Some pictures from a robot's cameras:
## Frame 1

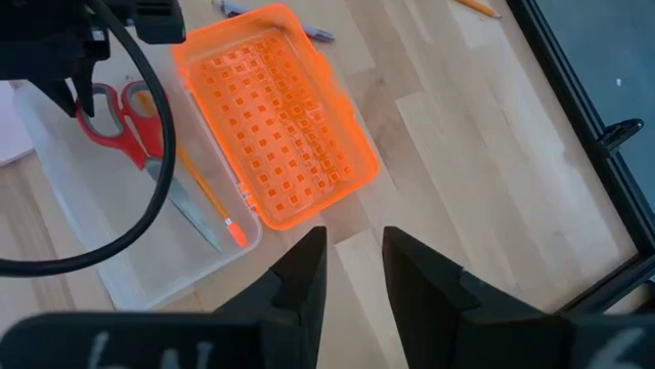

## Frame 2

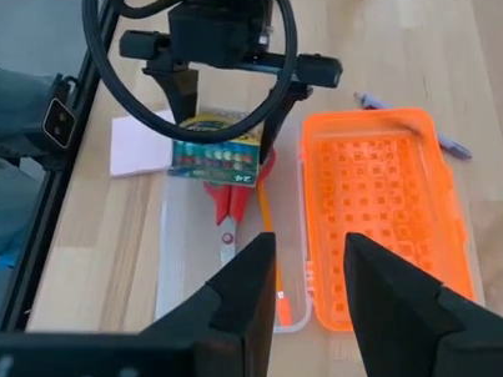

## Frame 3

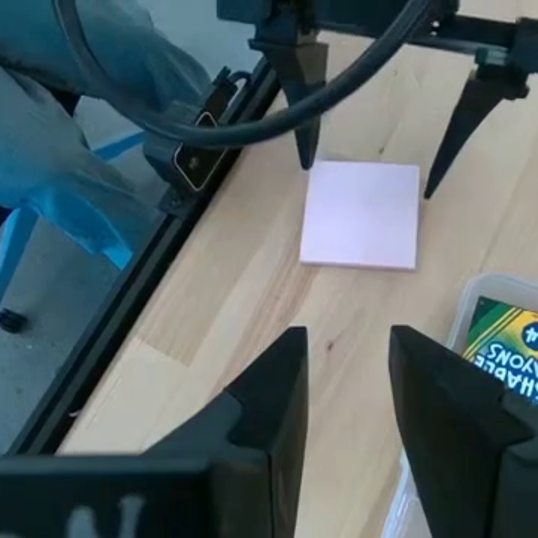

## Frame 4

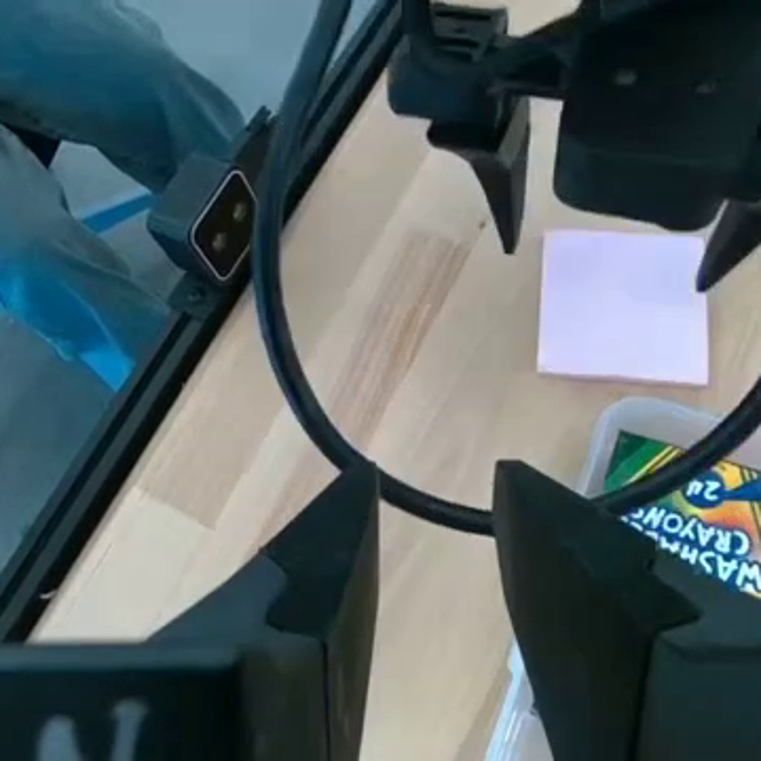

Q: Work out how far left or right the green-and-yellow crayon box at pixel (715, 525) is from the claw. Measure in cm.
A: right by 10.9 cm
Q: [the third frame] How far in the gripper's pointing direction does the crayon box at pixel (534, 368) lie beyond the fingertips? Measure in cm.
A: 11.6 cm
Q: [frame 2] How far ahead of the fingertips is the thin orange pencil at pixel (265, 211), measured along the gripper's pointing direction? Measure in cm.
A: 28.0 cm
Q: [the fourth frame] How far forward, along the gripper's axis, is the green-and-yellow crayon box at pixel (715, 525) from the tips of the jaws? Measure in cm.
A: 11.5 cm
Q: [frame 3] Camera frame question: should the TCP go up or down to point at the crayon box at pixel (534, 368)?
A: down
